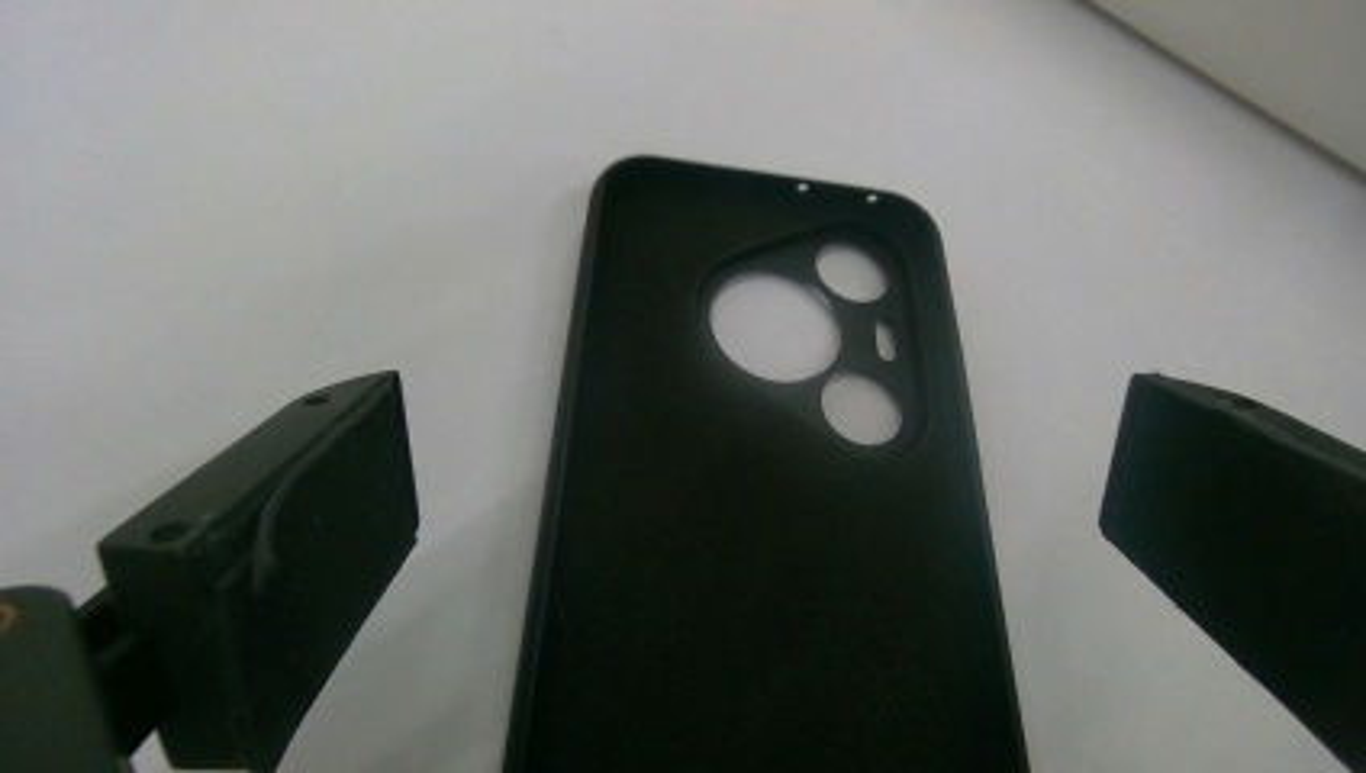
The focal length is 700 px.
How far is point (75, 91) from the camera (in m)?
0.155
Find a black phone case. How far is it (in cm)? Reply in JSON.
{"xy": [765, 626], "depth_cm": 11.8}
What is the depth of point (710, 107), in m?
0.185
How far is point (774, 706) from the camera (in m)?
0.111
